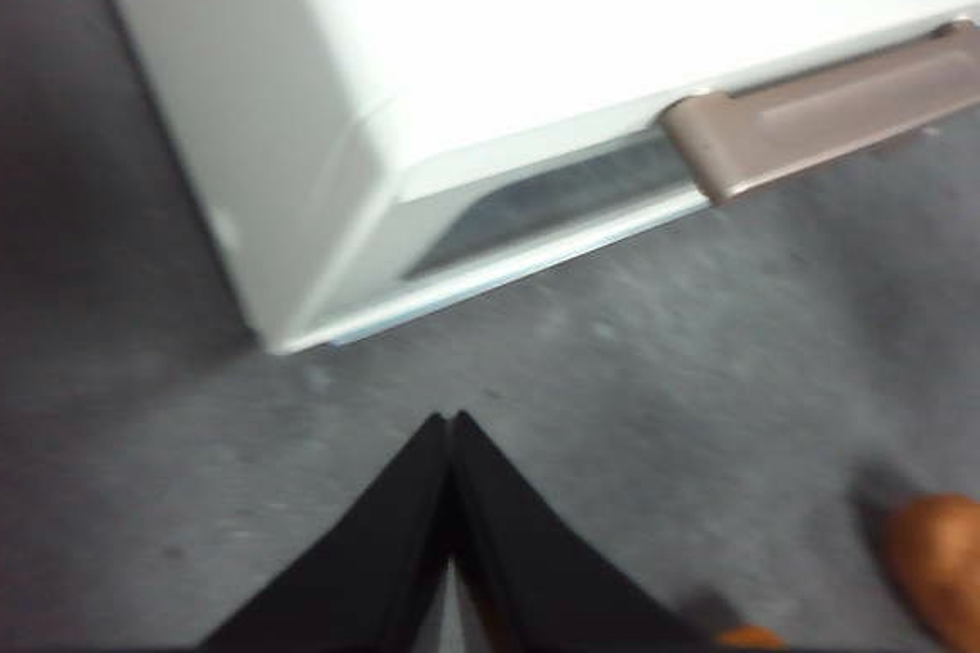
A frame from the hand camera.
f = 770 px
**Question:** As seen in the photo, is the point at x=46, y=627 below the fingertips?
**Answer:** Yes

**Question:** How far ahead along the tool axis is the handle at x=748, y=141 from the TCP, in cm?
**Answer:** 8.0 centimeters

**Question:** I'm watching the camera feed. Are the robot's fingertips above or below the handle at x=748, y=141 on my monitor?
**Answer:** Below

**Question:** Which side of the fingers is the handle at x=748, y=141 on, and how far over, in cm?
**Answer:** Right: 7.2 centimeters

